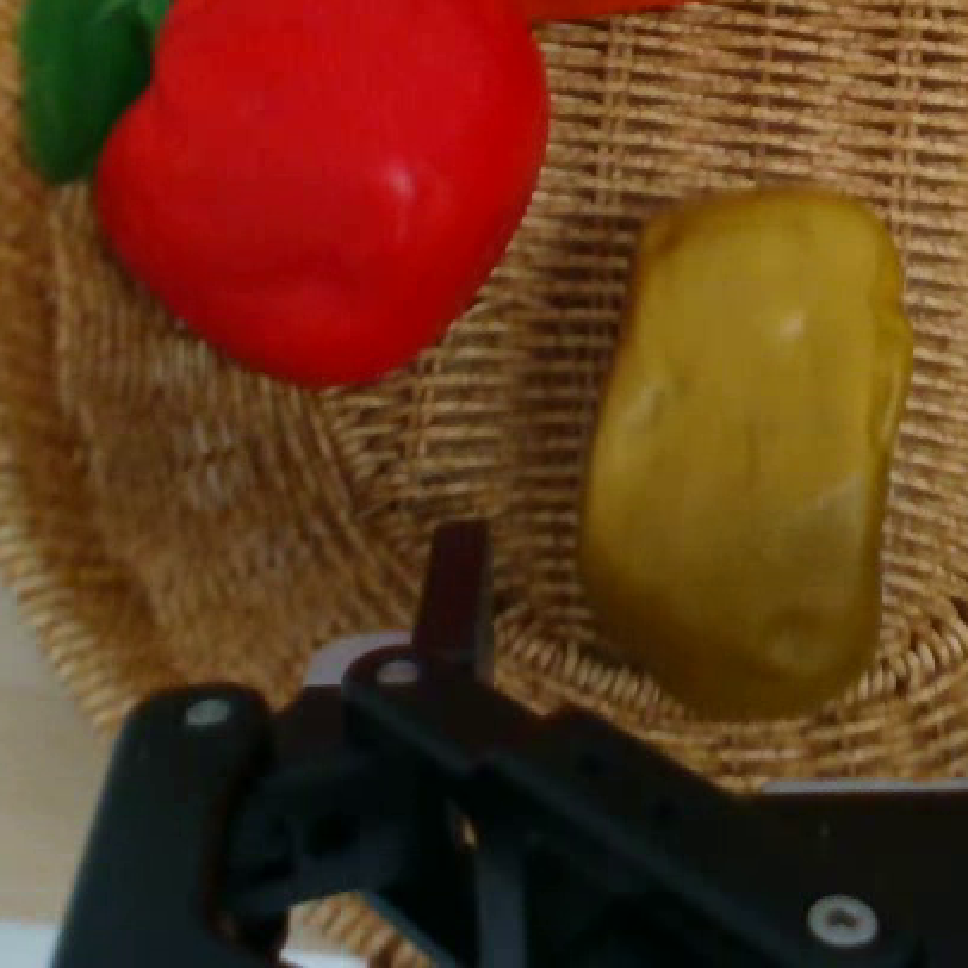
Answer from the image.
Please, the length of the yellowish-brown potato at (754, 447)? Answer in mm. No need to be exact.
~92 millimetres.
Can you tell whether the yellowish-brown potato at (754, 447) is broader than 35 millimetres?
Yes.
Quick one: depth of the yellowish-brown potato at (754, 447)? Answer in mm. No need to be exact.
~234 millimetres.
